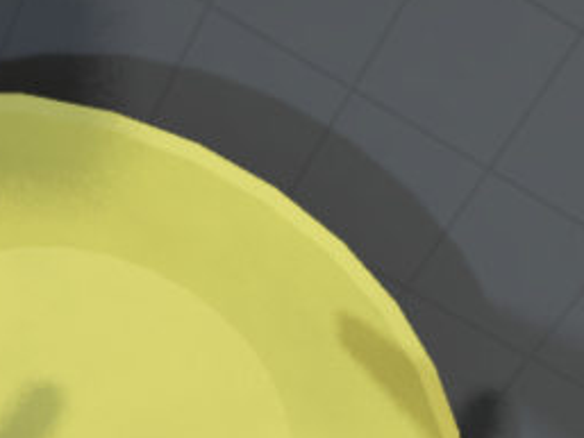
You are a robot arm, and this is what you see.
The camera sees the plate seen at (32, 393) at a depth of 21.3 cm.
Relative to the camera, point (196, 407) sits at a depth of 21.0 cm.
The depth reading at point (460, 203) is 18.9 cm.
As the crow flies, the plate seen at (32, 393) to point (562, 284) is 11.0 cm.
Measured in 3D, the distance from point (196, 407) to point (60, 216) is 4.9 cm.
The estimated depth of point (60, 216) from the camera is 19.2 cm.
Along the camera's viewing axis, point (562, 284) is 19.3 cm out.
